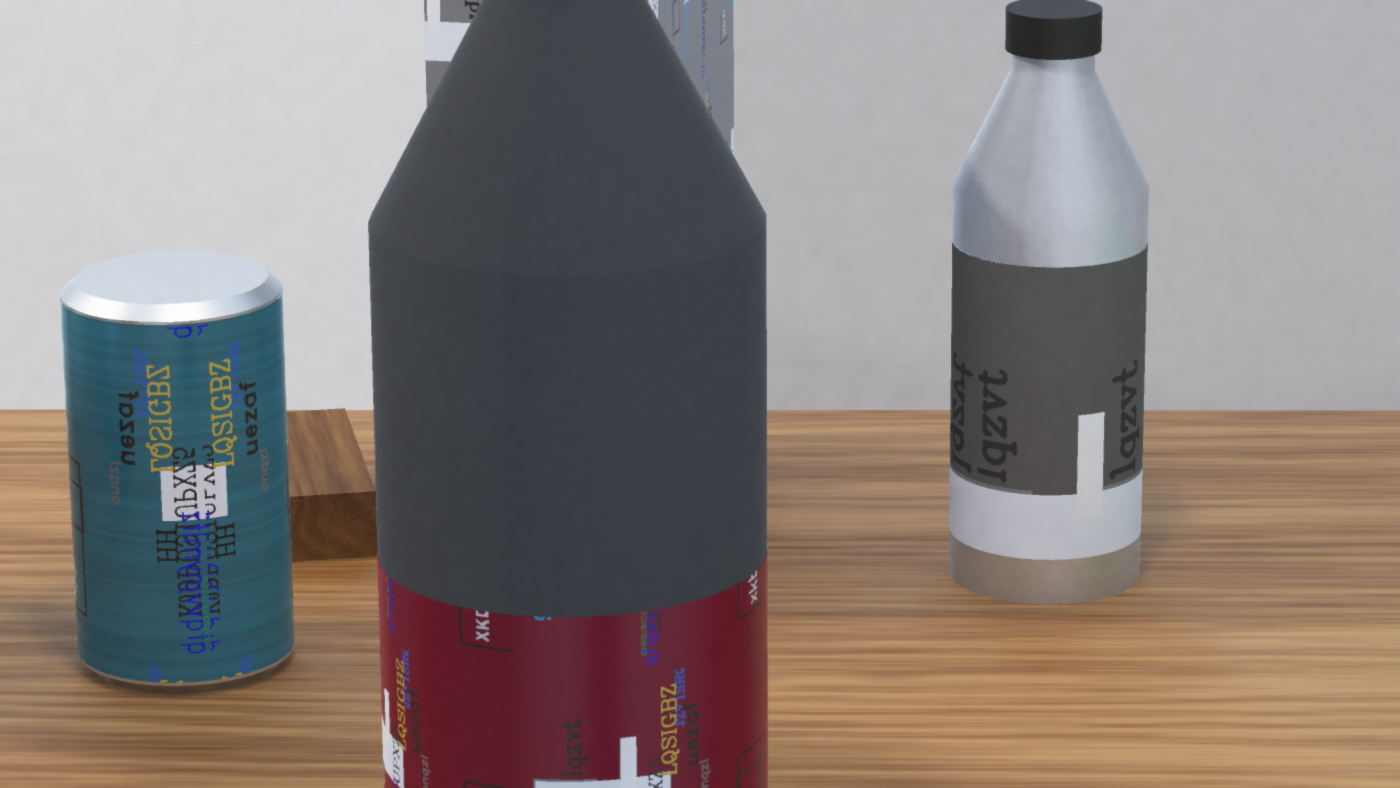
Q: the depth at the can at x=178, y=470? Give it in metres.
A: About 1.35 m
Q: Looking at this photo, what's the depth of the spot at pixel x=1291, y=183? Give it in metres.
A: About 4.39 m
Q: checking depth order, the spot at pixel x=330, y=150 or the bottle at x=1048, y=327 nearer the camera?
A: The bottle at x=1048, y=327
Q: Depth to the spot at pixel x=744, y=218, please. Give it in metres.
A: About 0.99 m
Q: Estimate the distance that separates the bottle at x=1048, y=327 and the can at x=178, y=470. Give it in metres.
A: About 0.27 m
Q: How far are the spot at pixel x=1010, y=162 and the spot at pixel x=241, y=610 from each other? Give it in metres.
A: About 0.27 m
